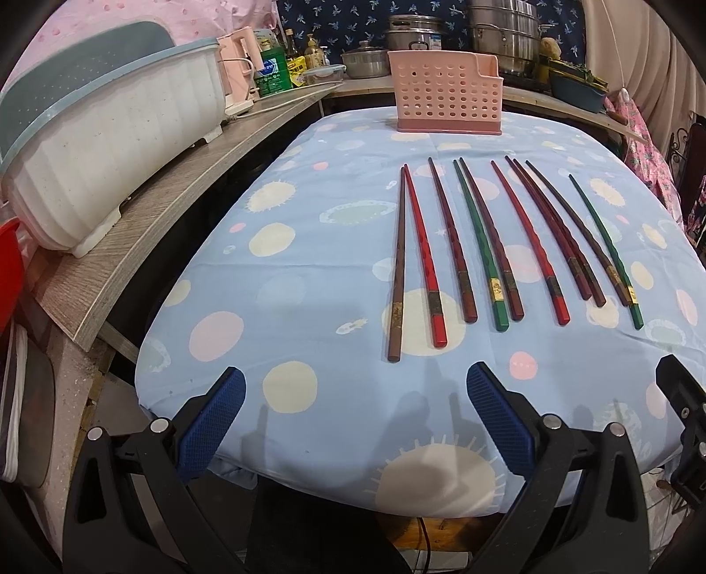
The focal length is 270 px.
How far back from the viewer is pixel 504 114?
0.462m

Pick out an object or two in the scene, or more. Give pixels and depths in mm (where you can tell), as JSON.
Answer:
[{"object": "blue patterned tablecloth", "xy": [309, 273], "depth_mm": 216}, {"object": "white dish rack", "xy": [97, 145]}, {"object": "pink perforated holder", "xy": [446, 94], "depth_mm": 337}, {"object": "wooden shelf", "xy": [185, 194], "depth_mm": 235}]

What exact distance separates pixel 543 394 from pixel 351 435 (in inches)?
4.50

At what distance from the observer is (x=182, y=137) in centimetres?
29.9

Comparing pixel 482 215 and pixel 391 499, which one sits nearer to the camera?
pixel 391 499

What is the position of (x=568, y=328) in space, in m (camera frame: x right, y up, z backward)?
(0.148, -0.029, -0.143)

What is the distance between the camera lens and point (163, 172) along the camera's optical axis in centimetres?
32.1

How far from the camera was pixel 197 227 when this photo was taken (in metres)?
0.649

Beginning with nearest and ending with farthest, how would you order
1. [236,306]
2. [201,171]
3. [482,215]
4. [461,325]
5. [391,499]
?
1. [391,499]
2. [461,325]
3. [236,306]
4. [482,215]
5. [201,171]

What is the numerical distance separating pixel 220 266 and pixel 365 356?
0.559 ft

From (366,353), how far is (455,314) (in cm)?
6.4

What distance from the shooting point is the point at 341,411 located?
0.140 metres

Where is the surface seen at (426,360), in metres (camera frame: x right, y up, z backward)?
(0.043, -0.044, -0.153)

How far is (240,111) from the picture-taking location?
0.486 m

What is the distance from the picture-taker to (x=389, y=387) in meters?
0.146

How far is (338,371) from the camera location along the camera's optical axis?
6.22 inches

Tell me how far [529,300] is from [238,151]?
0.367 meters

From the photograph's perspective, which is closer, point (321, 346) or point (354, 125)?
point (321, 346)
